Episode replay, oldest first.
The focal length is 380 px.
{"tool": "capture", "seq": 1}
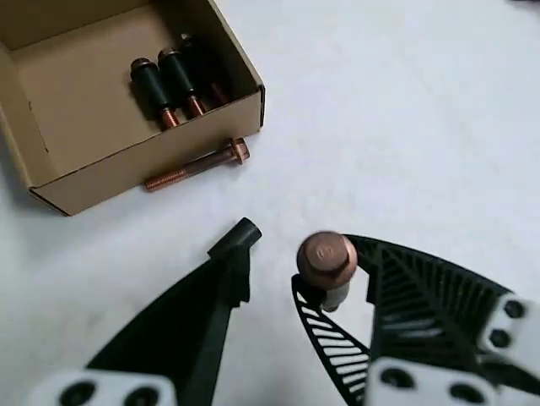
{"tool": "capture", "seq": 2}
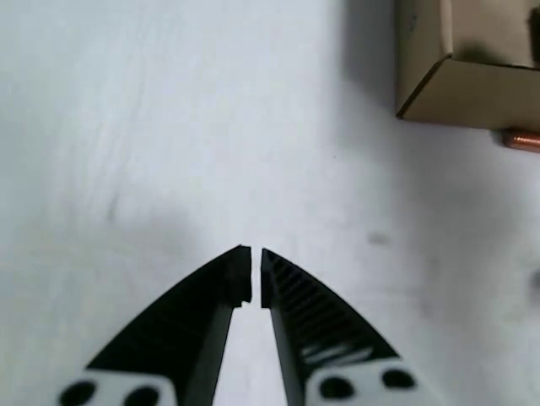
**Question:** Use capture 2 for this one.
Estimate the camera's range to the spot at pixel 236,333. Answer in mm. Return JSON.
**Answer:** {"estimate_mm": 164}

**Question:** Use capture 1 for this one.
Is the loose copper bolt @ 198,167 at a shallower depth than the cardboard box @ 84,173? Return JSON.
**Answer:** {"estimate": false}

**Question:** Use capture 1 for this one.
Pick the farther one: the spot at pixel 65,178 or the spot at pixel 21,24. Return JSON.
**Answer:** {"estimate": "spot at pixel 21,24"}

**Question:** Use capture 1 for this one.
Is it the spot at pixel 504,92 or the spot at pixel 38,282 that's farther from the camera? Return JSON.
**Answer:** {"estimate": "spot at pixel 504,92"}

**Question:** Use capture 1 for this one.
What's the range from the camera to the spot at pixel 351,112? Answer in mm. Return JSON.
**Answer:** {"estimate_mm": 296}

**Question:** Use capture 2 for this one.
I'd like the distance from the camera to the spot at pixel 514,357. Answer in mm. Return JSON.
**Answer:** {"estimate_mm": 166}

